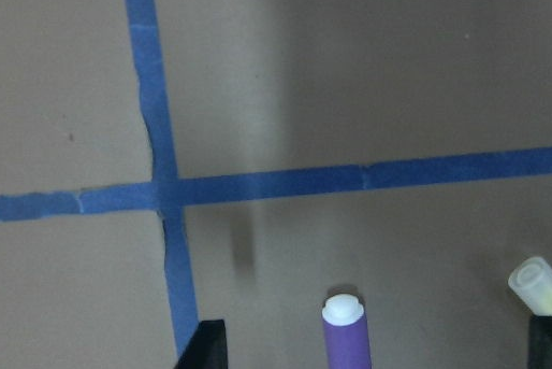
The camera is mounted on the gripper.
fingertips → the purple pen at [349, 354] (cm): 3
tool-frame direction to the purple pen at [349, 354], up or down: down
